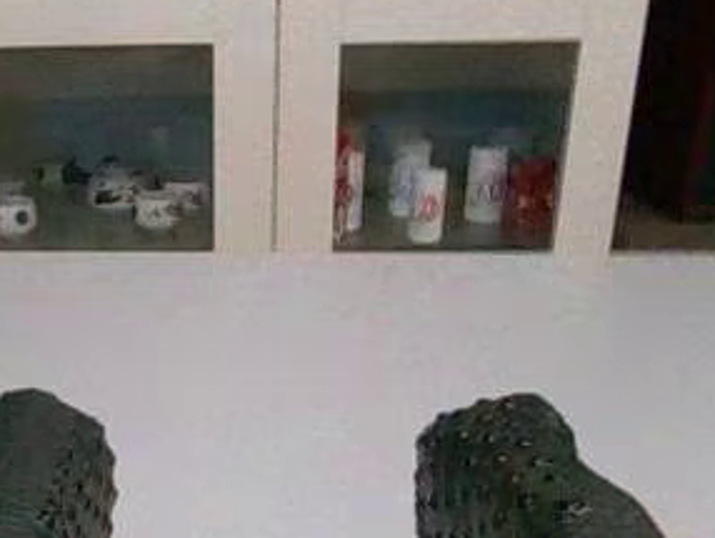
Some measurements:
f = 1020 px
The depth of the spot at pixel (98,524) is 9.3cm.
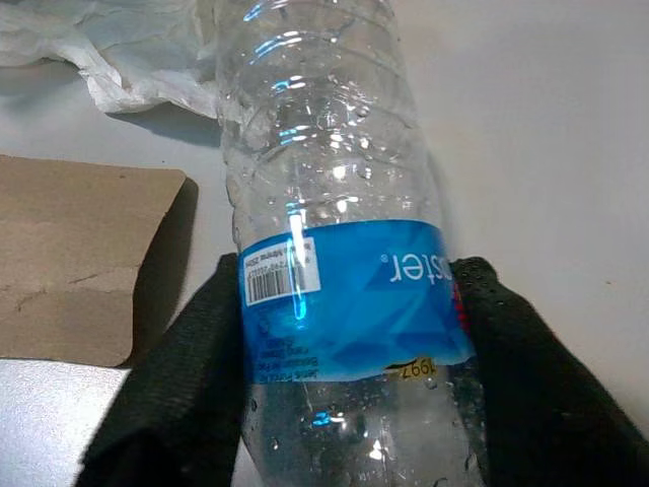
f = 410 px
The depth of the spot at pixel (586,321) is 12.3cm.
